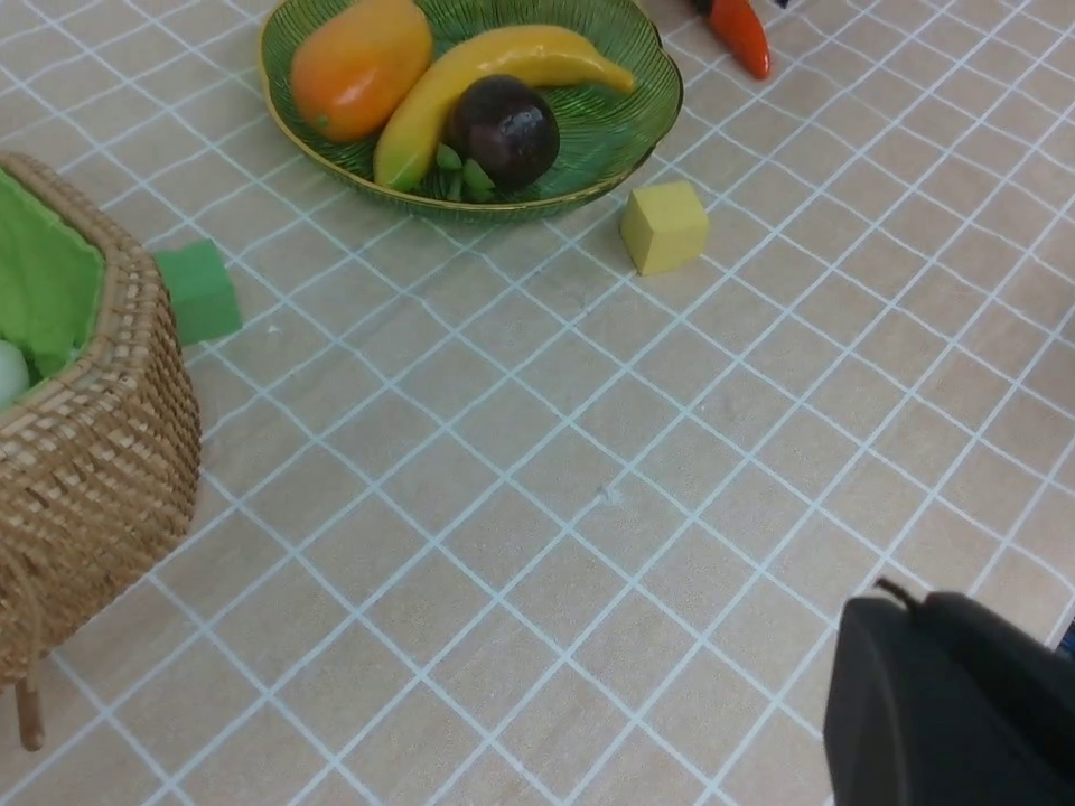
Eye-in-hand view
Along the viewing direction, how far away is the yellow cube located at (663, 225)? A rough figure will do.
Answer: 56 centimetres.
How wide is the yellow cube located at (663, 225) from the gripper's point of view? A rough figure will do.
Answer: 5 centimetres.
